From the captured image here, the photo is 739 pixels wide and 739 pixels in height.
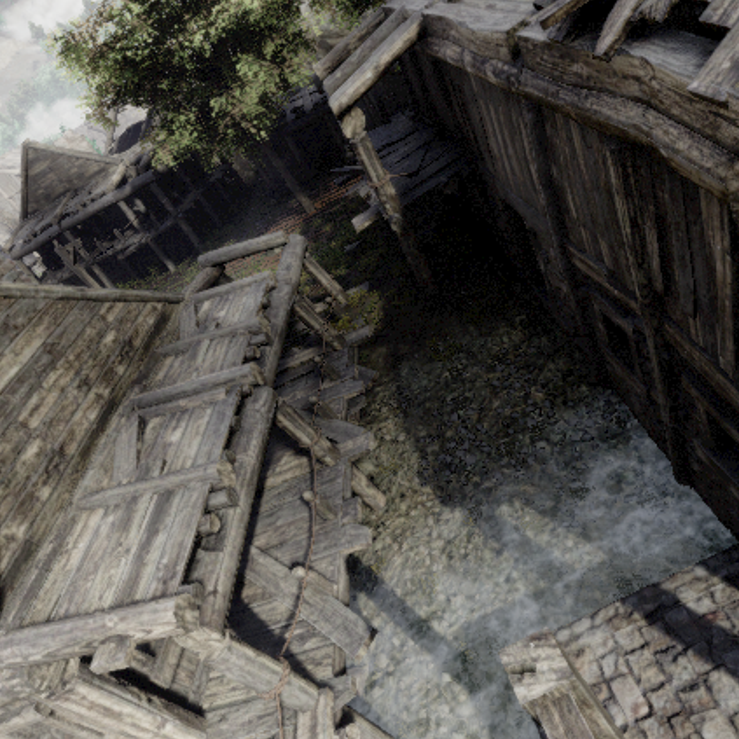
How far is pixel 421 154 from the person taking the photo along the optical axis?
14.2 meters

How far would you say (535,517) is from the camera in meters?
10.0

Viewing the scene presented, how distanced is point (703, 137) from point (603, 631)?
6.02 m

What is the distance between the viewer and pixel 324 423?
12297 mm

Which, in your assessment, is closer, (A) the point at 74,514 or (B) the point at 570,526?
(A) the point at 74,514

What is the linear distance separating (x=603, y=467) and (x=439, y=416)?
154 inches

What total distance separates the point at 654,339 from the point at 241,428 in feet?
20.9

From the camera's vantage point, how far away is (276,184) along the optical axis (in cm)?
3126

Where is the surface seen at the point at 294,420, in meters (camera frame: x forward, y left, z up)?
(10.60, 1.37, -0.96)

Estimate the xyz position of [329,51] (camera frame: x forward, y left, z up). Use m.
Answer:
(14.82, 0.99, 8.27)

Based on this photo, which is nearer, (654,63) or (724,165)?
(724,165)

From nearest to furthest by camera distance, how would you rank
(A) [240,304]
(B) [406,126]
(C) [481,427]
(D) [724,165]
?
(D) [724,165] → (C) [481,427] → (A) [240,304] → (B) [406,126]

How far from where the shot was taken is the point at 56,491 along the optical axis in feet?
29.0

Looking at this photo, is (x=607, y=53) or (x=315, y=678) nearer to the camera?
(x=607, y=53)

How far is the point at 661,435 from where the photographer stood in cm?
828

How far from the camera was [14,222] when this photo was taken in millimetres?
46053

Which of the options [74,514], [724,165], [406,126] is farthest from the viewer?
[406,126]

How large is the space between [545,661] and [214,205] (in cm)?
3744

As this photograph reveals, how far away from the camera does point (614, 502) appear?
9.46m

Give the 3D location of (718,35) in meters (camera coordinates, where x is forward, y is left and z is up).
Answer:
(7.03, -4.55, 4.32)

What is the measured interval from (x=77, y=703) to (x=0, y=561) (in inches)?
82.9

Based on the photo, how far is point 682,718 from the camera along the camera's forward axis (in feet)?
19.8

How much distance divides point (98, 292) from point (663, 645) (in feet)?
36.6
